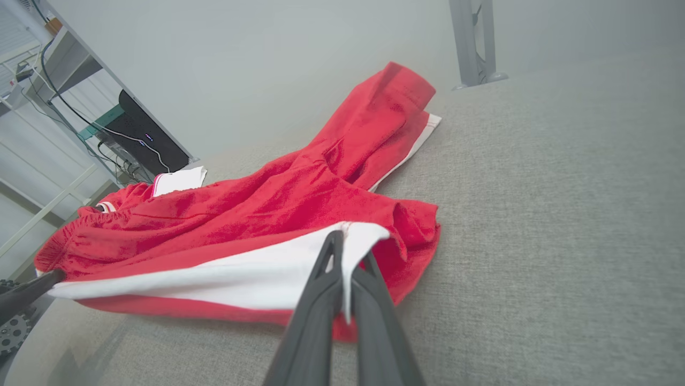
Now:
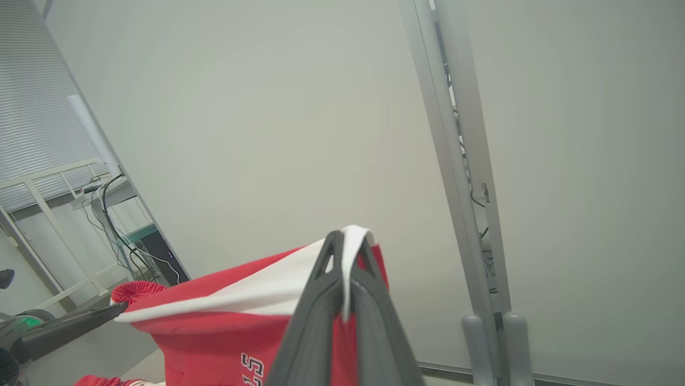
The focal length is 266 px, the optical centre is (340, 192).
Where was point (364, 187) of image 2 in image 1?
out of view
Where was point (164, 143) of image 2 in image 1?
out of view
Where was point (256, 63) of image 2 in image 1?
out of view
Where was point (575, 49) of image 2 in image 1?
out of view
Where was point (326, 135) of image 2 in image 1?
out of view
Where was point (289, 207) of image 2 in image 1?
out of view
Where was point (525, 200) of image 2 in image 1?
out of view
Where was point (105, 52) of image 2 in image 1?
out of view
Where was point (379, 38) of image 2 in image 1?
out of view
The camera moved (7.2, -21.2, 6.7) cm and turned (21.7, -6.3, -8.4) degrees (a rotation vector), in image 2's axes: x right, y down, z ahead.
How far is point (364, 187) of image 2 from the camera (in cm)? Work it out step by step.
Match in image 1: out of view, so can't triangulate
Estimated depth ~ 48.2 cm
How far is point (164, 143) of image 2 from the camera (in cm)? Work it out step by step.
Match in image 1: out of view, so can't triangulate
Estimated depth ~ 68.1 cm
